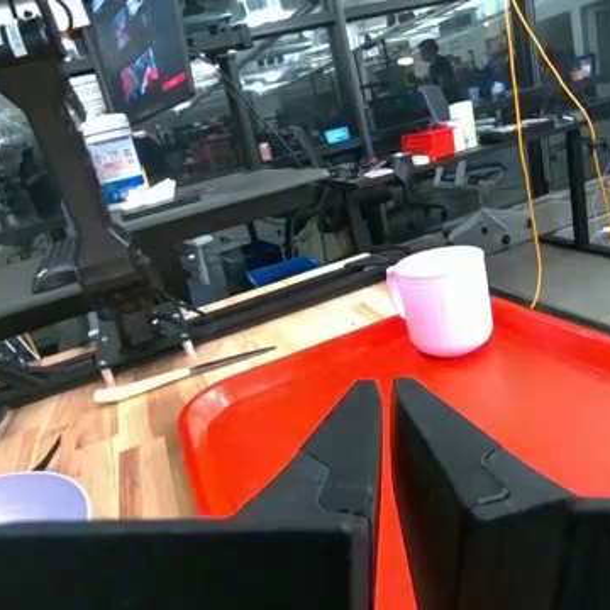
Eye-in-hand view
remaining end effector advance to the cup near 438,282:
38 cm
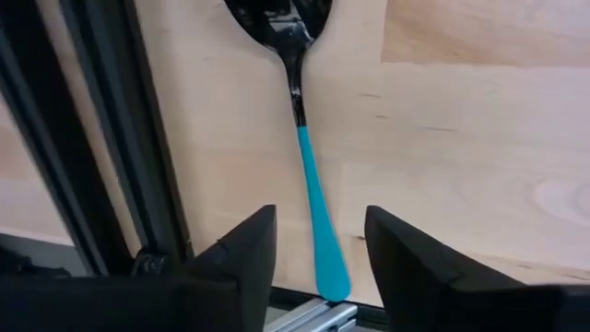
remaining end effector advance to the teal handle near 333,281:
5 cm
